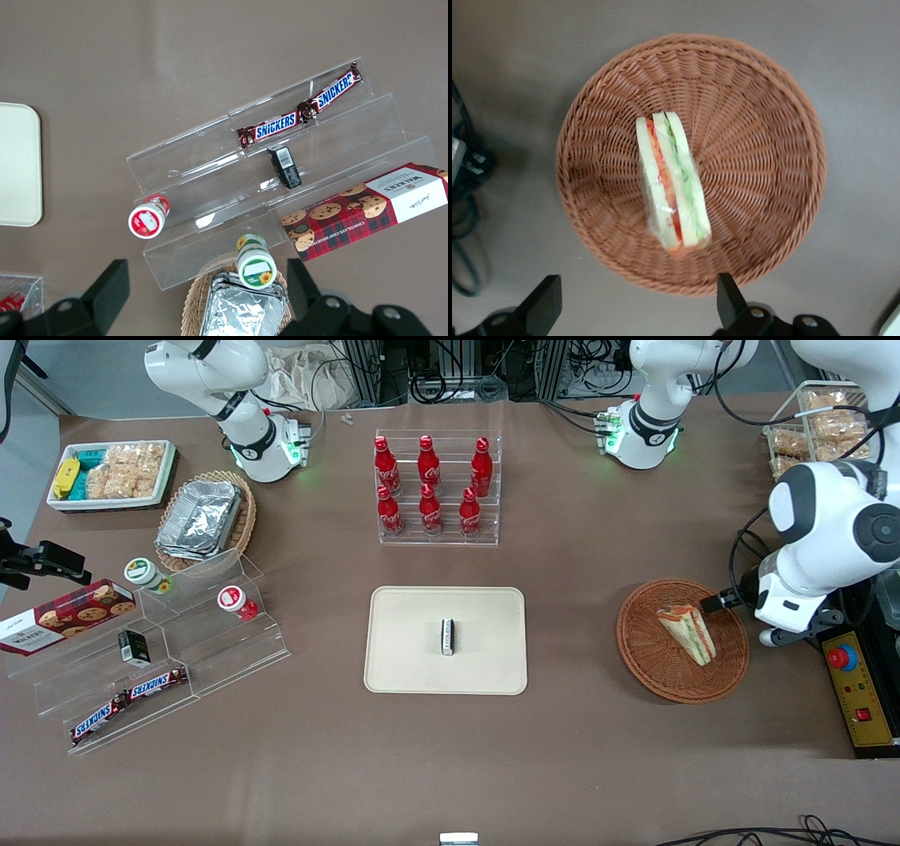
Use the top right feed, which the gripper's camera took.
[INFO] camera range to pixel (453,205): 36.8 cm
[INFO] depth to the sandwich at (670,180): 26.2 cm
[INFO] measured depth of pixel (861,266): 37.4 cm
[INFO] the basket at (690,164) depth: 27.5 cm
[INFO] farther one between pixel (633,299) and pixel (452,134): pixel (633,299)
[INFO] d(pixel (861,266), the basket at (690,164)): 29.6 cm
